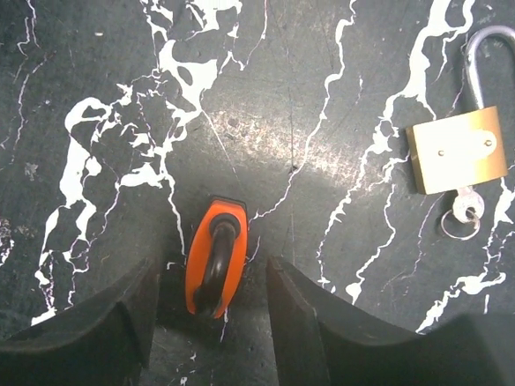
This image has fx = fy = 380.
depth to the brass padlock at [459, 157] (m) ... 0.162
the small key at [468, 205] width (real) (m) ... 0.015
